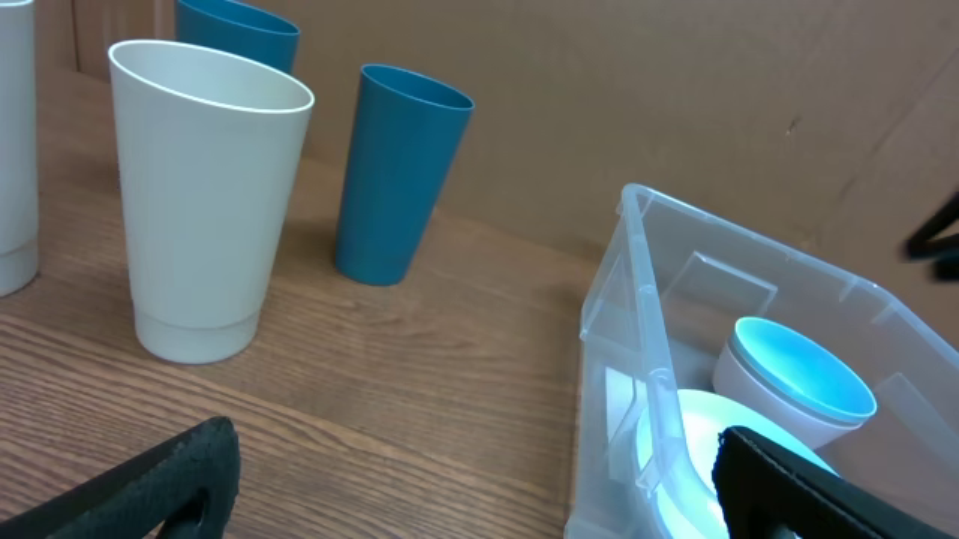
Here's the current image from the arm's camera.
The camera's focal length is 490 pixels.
Input: From this photo, how wide is the blue cup at 414,111?
Output: Roughly 0.075 metres
Input: Next: overall length of the blue cup at 414,111.
Output: Roughly 0.180 metres
Input: Along the viewing direction, how far away is the container at 694,274?
Output: Roughly 0.489 metres
Input: Between the blue cup at 414,111 and the light blue plate at 803,373, which is at greater depth?
Output: The light blue plate
